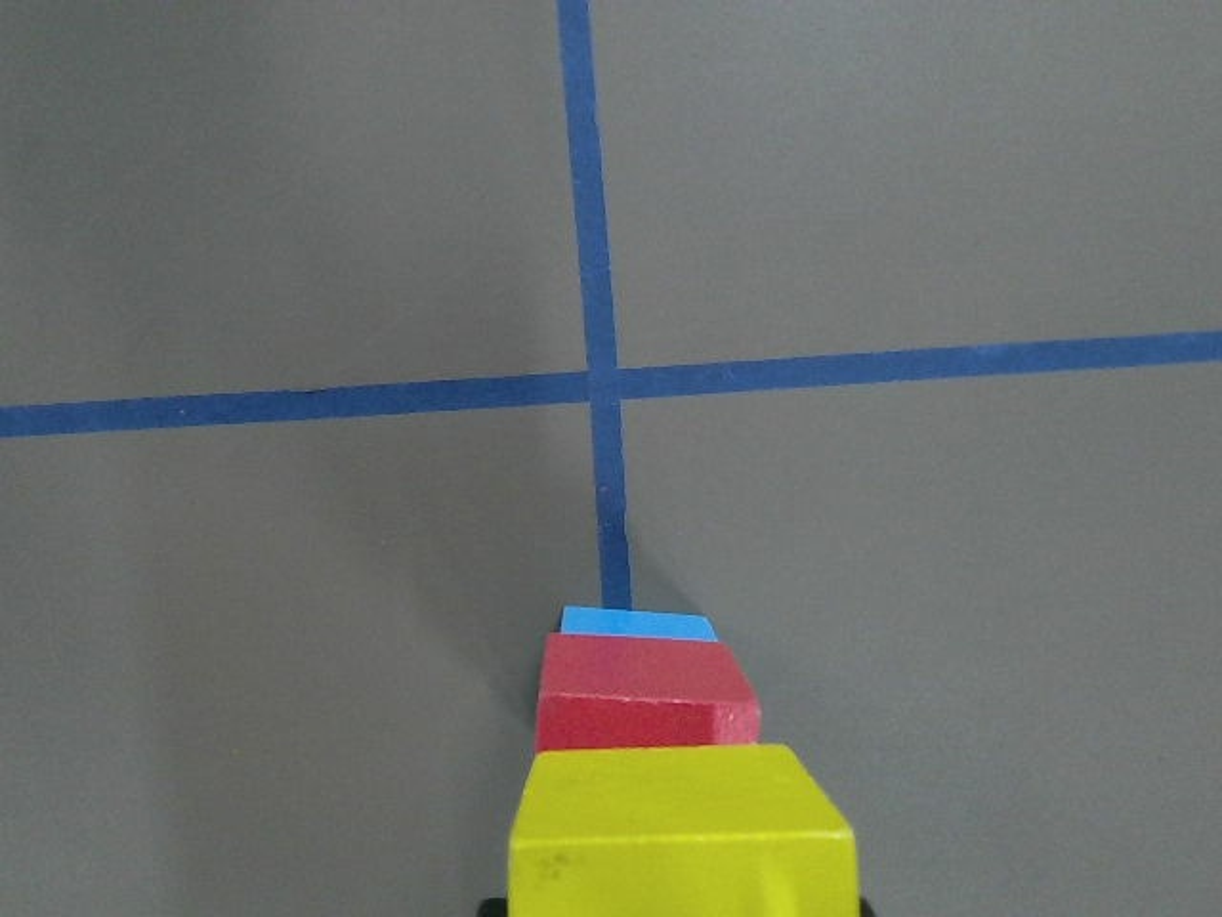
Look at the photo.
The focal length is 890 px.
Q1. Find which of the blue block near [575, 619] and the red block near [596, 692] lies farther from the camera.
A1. The blue block

